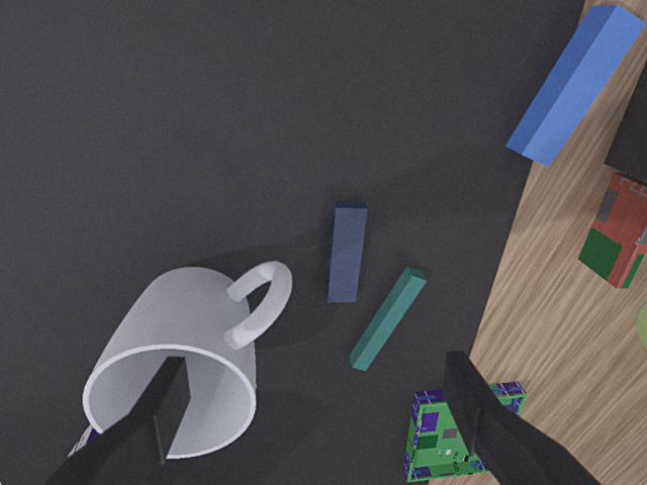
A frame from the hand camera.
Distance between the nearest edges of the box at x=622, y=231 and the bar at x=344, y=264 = 0.148 m
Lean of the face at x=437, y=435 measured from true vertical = 90°
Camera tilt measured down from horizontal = 61°
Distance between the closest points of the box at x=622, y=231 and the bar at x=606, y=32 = 0.055 m
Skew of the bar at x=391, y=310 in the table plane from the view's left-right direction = 64°
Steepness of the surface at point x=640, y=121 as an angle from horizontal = 90°
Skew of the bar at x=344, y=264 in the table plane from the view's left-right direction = 86°
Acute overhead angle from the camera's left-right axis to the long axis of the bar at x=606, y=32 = 67°
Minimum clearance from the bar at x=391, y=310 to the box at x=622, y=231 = 0.107 m
